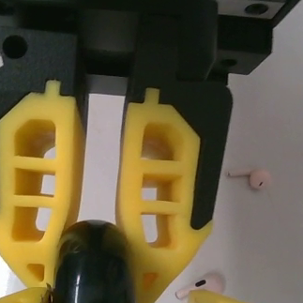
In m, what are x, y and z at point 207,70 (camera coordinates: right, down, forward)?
(0.014, -0.020, 0.094)

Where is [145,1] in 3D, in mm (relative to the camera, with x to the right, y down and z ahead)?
(-2, -36, 90)

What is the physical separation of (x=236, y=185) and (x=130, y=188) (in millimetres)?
218

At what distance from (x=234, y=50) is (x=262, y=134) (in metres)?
0.221

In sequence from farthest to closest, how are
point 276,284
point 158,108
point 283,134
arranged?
point 283,134, point 276,284, point 158,108

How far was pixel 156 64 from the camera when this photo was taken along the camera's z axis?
0.092m

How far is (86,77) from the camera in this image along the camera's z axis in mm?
117

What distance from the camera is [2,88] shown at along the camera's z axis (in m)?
0.087

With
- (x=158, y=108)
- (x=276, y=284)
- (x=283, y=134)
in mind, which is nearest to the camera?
(x=158, y=108)

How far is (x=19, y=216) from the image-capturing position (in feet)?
0.315

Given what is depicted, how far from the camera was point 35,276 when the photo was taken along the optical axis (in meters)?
0.098

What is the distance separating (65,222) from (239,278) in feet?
0.683

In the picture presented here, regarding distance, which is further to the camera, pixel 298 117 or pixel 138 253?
pixel 298 117

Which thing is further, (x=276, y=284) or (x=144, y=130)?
(x=276, y=284)

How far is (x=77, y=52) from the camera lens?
0.091m

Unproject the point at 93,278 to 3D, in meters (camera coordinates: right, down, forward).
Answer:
(-0.012, 0.027, 0.076)

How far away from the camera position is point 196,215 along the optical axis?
0.325 ft

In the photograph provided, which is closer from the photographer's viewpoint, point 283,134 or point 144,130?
point 144,130

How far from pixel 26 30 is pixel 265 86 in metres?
0.287

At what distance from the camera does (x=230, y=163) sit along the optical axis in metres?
0.308

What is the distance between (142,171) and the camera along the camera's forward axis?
0.096 metres

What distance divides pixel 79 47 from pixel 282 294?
243 mm
